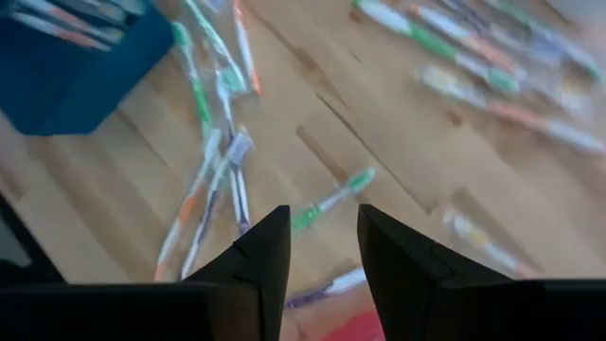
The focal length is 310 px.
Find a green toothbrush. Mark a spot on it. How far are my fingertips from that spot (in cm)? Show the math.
Where the fingertips would meet: pixel (331, 220), depth ≈ 10.9 cm
Green toothbrush: pixel (180, 31), depth ≈ 33.4 cm
Forward = object depth - fingertip depth = 33.4 - 10.9 = 22.5 cm
Right of the fingertips ≈ -14.2 cm
Down from the fingertips ≈ -16.6 cm
Total distance = √(forward² + right² + down²) = √(22.5² + (-14.2)² + (-16.6)²) = 31.4 cm
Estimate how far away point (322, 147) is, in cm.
32.0
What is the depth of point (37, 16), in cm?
36.6
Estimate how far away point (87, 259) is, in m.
0.36
